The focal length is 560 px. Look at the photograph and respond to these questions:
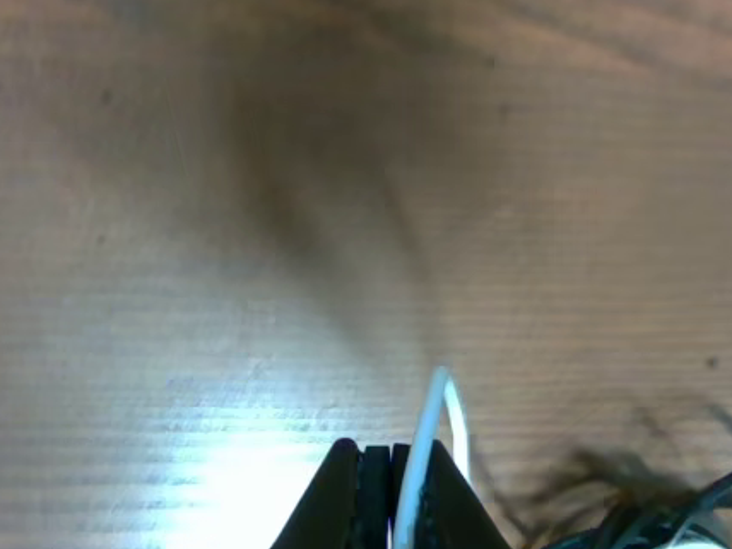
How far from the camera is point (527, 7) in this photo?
0.623ft

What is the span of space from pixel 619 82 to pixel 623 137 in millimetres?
20

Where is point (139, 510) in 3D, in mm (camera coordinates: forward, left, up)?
(183, 74, -77)

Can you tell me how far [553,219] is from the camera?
0.198m

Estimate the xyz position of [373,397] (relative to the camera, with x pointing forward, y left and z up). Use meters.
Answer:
(0.193, -0.003, -0.043)

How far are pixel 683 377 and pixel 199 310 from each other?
0.184 m

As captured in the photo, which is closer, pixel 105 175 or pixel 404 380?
pixel 105 175

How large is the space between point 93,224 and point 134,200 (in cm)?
1.4

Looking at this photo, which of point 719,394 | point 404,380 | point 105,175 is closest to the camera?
point 105,175

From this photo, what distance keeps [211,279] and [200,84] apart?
6.1cm

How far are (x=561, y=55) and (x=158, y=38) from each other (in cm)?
13.5

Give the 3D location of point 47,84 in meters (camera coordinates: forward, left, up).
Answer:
(0.168, 0.094, 0.056)

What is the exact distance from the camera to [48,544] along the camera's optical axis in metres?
0.179

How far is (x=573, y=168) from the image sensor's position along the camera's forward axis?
0.650 ft

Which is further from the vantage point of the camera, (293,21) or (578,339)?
(578,339)

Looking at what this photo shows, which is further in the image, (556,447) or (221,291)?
(556,447)

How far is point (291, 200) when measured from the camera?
182 mm

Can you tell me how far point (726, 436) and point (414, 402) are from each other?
0.134m

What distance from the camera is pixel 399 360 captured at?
0.193m

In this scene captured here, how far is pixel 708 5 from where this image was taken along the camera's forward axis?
202mm

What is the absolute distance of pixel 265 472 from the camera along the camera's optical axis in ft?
0.619

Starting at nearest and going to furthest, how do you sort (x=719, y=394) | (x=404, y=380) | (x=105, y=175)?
1. (x=105, y=175)
2. (x=404, y=380)
3. (x=719, y=394)

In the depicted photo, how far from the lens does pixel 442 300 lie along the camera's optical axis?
19.4 cm
